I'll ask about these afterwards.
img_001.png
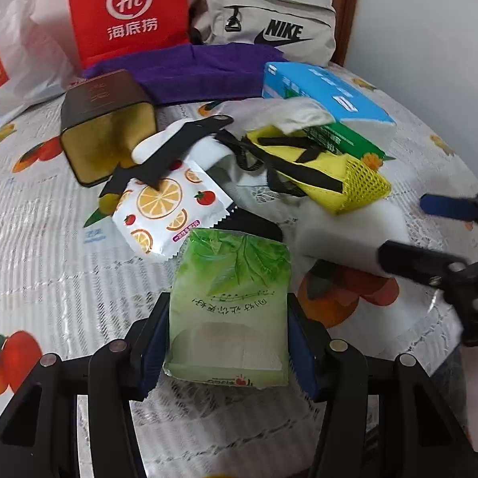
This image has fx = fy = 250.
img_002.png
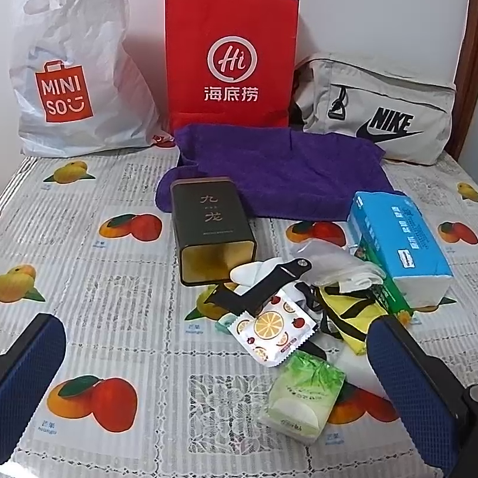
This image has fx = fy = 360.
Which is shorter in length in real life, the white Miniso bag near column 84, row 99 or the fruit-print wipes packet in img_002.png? the fruit-print wipes packet
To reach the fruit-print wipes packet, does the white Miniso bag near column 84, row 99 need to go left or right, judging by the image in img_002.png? right
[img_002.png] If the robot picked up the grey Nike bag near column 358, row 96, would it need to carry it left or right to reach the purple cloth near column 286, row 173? left
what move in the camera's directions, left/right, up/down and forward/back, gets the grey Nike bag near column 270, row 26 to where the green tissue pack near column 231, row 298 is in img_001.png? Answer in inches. 3.5 inches left, then 18.0 inches down, then 10.3 inches back
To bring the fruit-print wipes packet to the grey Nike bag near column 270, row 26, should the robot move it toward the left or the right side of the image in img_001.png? right
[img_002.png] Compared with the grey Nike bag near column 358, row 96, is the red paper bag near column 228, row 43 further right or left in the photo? left
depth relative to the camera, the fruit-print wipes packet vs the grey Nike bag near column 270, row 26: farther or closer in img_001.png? closer
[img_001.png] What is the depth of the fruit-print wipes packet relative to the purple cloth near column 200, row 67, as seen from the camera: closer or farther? closer
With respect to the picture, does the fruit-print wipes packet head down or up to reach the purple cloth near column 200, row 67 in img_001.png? up
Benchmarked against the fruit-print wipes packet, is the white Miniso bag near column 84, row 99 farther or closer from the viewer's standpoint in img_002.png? farther
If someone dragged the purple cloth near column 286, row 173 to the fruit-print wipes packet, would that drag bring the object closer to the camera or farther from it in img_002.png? closer
